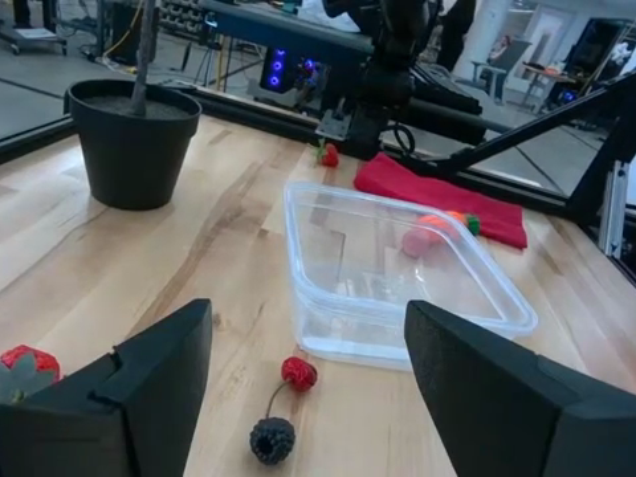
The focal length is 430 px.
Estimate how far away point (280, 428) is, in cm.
23.0
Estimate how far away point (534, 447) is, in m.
0.06
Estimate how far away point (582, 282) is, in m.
0.51
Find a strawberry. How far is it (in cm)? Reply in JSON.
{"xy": [298, 374], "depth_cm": 27.3}
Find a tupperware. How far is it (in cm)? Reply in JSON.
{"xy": [400, 286], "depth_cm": 40.1}
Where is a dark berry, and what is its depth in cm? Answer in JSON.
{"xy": [270, 439], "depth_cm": 22.8}
